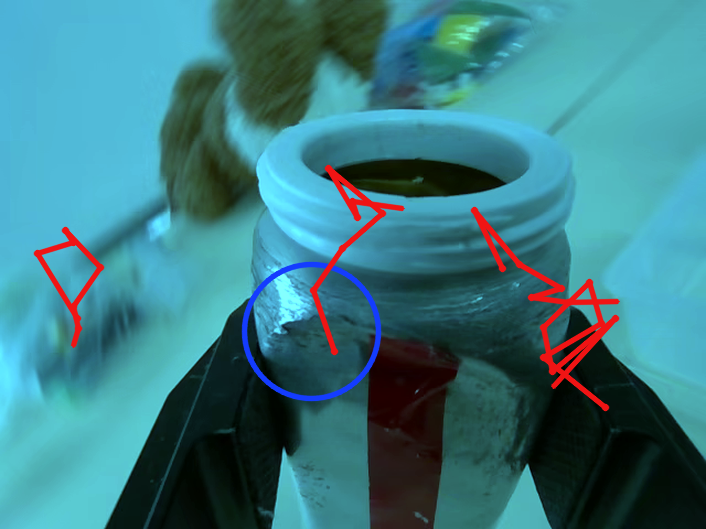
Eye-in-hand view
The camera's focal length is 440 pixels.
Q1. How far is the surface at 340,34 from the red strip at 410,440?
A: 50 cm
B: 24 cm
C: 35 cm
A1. C: 35 cm

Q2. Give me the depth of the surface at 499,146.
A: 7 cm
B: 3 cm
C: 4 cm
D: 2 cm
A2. A: 7 cm

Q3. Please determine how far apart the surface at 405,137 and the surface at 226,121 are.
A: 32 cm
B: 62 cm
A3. A: 32 cm

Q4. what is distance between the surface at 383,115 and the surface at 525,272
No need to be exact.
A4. 3 cm.

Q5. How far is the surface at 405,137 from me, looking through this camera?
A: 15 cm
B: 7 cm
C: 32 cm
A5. B: 7 cm

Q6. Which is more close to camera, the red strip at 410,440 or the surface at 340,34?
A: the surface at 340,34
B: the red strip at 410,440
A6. B: the red strip at 410,440

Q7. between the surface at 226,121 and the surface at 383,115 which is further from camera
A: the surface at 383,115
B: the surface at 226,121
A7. B: the surface at 226,121

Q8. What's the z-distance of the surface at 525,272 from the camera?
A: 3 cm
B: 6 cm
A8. B: 6 cm

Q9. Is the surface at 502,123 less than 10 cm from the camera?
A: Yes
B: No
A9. A: Yes

